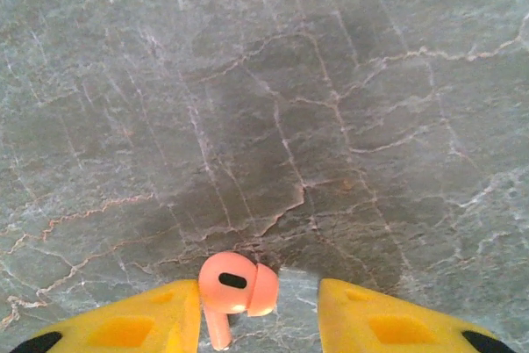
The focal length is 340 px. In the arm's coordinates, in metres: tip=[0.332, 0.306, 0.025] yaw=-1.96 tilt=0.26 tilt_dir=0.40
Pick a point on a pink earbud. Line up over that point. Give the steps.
Pink earbud: pixel (234, 285)
Going straight down, the gripper lands at: (259, 294)
Offset right in the picture ≈ -0.007 m
Offset up in the picture ≈ 0.003 m
Picture right, in the arm's axes = (cos(yaw), sin(yaw)) = (cos(-1.96), sin(-1.96)) = (-0.379, -0.925)
Picture up, in the arm's axes = (-sin(yaw), cos(yaw)) = (0.925, -0.379)
Move = offset right × picture right + offset up × picture up = -0.007 × (-0.379, -0.925) + 0.003 × (0.925, -0.379) = (0.005, 0.005) m
Target = tip + move = (0.332, 0.306) + (0.005, 0.005) = (0.337, 0.311) m
Length of the move = √(0.005² + 0.005²) = 0.007 m
Already lined up (within 0.02 m)? 0.007 < 0.02, so yes
